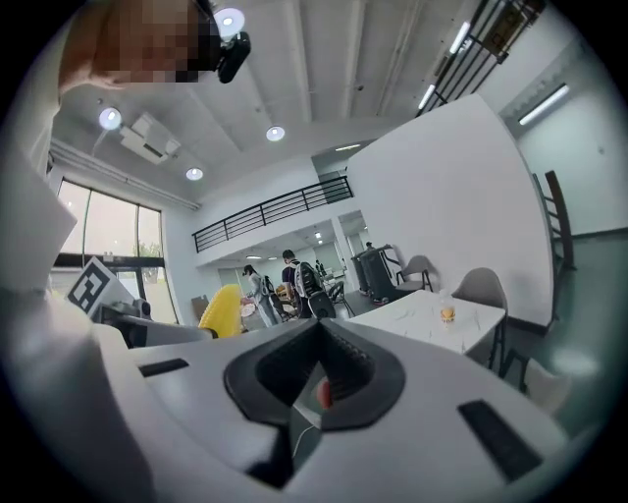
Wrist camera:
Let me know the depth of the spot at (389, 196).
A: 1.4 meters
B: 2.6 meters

B

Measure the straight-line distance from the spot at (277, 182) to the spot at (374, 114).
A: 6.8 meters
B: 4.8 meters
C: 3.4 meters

B

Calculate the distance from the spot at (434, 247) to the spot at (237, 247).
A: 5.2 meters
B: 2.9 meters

A

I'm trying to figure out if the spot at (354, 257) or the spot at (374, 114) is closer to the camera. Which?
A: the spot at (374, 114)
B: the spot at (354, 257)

B

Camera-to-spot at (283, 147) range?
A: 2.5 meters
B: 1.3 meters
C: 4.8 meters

C

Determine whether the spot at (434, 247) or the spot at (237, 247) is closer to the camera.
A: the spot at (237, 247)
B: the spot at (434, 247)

B

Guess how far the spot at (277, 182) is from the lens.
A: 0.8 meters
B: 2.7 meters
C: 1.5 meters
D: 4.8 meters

D

